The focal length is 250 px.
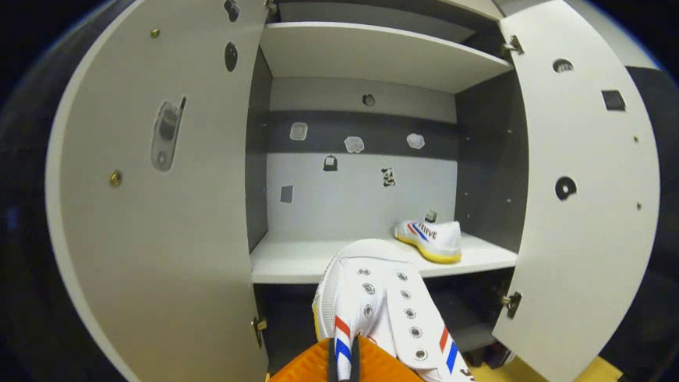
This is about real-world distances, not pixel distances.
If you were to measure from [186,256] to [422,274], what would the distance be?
31.6 cm

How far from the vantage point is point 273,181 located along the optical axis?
23.86 inches

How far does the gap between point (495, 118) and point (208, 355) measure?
64.3 centimetres

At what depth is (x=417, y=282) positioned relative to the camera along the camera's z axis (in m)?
0.164

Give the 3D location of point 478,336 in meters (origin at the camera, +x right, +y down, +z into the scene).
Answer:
(0.277, 0.312, 0.353)

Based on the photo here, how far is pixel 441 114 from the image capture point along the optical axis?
2.069 ft

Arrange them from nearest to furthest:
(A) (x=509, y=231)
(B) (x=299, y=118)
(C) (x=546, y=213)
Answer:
(C) (x=546, y=213) → (A) (x=509, y=231) → (B) (x=299, y=118)

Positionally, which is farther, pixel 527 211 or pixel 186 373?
pixel 527 211

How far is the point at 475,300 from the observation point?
458 mm

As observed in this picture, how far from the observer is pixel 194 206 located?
0.170 m

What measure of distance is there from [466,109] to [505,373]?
752 millimetres

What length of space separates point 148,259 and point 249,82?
0.295 meters

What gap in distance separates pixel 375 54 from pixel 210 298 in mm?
536

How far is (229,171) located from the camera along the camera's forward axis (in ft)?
0.842

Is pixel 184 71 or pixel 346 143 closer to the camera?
pixel 184 71

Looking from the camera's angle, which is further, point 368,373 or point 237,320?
point 237,320

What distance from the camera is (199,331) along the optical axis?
142 mm

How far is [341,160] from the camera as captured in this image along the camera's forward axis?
0.620 m

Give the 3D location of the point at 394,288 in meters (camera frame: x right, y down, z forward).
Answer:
(0.039, 0.076, 0.159)

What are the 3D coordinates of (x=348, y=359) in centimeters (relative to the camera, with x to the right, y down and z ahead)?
(0.4, 9.1, 9.4)

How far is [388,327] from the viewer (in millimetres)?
132

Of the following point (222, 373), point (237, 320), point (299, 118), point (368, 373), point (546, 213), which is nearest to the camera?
point (368, 373)

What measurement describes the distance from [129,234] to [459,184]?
69.1cm
